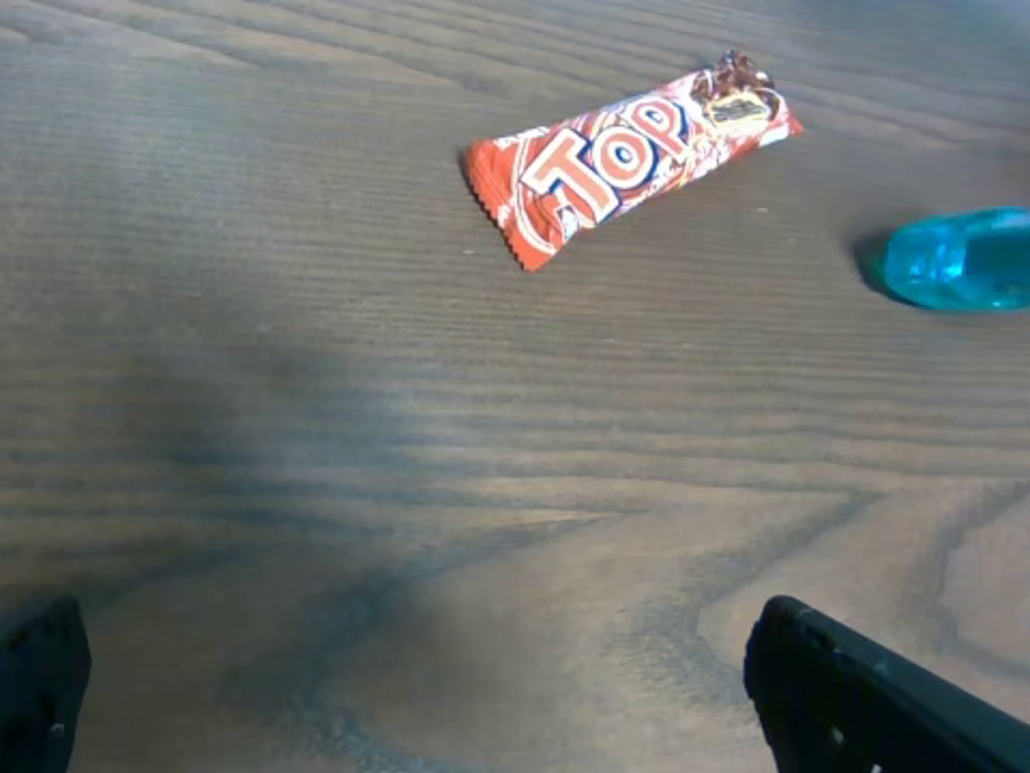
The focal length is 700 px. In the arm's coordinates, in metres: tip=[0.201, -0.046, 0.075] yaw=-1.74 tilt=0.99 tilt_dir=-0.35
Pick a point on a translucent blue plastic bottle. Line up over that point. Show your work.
Translucent blue plastic bottle: at (992, 258)
Spot straight below the gripper: (313, 695)
Error right in the picture ≈ 0.246 m
Error up in the picture ≈ 0.158 m
Picture right, in the arm's axes = (cos(yaw), sin(yaw)) = (cos(-1.74), sin(-1.74)) = (-0.168, -0.986)
Picture up, in the arm's axes = (-sin(yaw), cos(yaw)) = (0.986, -0.168)
Move = error right × picture right + error up × picture up = 0.246 × (-0.168, -0.986) + 0.158 × (0.986, -0.168) = (0.114, -0.269) m
Target = tip + move = (0.201, -0.046) + (0.114, -0.269) = (0.315, -0.315) m
Distance to move = √(0.114² + (-0.269)²) = 0.292 m
Already lined up (within 0.02 m)? 0.292 ≥ 0.02, so no
